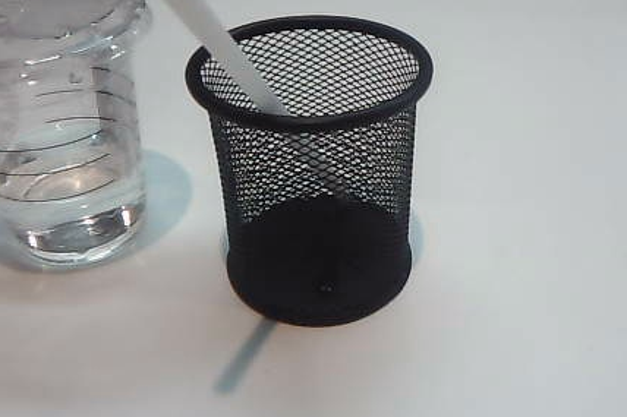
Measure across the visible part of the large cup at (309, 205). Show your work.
Physical span ≈ 12.7 cm
Edge pixels: (309, 16), (309, 325)
Span in the image = 325 - 16 = 309 px
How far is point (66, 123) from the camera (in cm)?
25.5
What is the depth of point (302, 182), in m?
0.235
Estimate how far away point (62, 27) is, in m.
0.242
